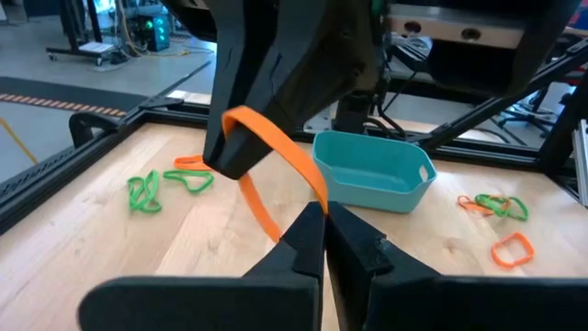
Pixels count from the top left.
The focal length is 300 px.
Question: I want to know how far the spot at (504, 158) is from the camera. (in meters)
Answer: approx. 0.529 meters

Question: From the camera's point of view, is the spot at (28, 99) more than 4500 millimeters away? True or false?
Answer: false

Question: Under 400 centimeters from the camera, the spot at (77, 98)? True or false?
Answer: true

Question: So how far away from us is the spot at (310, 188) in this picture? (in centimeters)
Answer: approx. 40.8 centimeters

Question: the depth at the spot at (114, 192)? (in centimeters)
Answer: approx. 35.5 centimeters

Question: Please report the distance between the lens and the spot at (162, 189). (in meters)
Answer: approx. 0.371 meters

